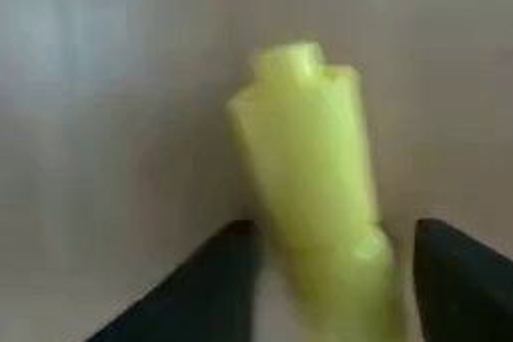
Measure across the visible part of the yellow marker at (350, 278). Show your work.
True size ≈ 1.5 cm
Edges: (293, 291), (395, 269)
Size in the image = √((395 − 293)² + (291 − 269)²) = 104 px
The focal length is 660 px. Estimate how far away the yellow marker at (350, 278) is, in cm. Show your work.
Depth = focal length × true size ÷ size in the image = 660 × 1.5 ÷ 104 = 9.5 cm
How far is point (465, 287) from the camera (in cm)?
8.5
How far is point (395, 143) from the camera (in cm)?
10.6
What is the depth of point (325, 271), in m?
0.09
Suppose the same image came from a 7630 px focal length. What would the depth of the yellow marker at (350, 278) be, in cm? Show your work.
Depth = focal length × true size ÷ size in the image = 7630 × 1.5 ÷ 104 = 110.0 cm
